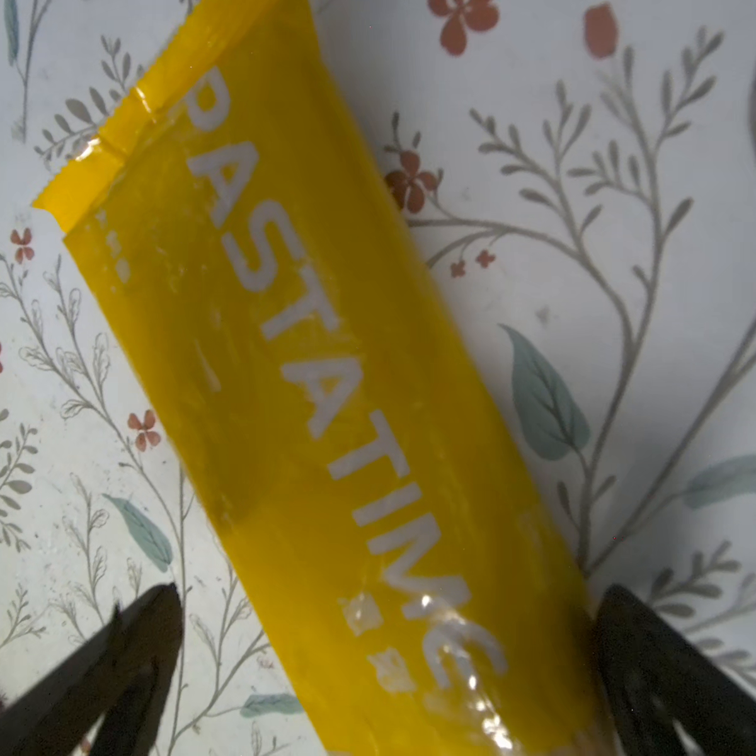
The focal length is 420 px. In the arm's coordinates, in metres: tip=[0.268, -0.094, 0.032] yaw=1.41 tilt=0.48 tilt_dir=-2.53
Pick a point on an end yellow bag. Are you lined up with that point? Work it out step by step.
End yellow bag: pixel (240, 245)
Where the gripper would land: (383, 610)
Gap right in the image: about -0.029 m
Gap up in the image: about 0.074 m
Image right, in the arm's axes = (cos(yaw), sin(yaw)) = (cos(1.41), sin(1.41)) = (0.160, 0.987)
Image up, in the arm's axes = (-sin(yaw), cos(yaw)) = (-0.987, 0.160)
Move = gap right * image right + gap up * image up = -0.029 * (0.160, 0.987) + 0.074 * (-0.987, 0.160) = (-0.078, -0.017) m
New position = tip + move = (0.268, -0.094) + (-0.078, -0.017) = (0.190, -0.111) m
Length of the move = sqrt((-0.078)^2 + (-0.017)^2) = 0.080 m
Lined up (within 0.02 m)? 0.080 >= 0.02, so no
